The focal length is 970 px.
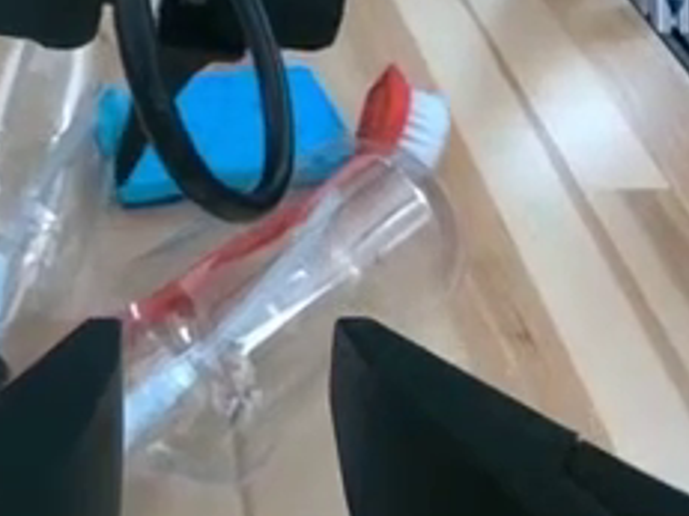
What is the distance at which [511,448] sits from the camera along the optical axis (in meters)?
0.078

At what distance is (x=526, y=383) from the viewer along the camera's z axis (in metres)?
0.374

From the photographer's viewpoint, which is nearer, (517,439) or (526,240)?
(517,439)

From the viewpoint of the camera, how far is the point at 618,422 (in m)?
0.371

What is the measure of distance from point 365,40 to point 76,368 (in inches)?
17.24

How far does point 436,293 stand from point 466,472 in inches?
12.60

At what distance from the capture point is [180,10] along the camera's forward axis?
9.70 inches

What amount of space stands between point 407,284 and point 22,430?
32.3cm

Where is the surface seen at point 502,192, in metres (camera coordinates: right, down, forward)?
(0.066, -0.029, 0.445)

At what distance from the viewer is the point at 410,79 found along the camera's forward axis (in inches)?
19.25

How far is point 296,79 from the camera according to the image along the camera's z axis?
0.466 m

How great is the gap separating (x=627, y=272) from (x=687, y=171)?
8.3 cm

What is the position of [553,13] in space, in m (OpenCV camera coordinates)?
(0.112, -0.136, 0.561)

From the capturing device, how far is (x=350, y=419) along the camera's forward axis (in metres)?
0.103

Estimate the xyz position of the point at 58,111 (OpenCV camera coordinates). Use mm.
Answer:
(-96, -49, 315)

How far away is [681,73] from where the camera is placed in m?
0.540

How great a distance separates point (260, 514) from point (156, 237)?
116 mm

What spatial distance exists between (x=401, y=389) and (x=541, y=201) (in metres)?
0.367

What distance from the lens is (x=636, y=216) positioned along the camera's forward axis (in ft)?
1.486
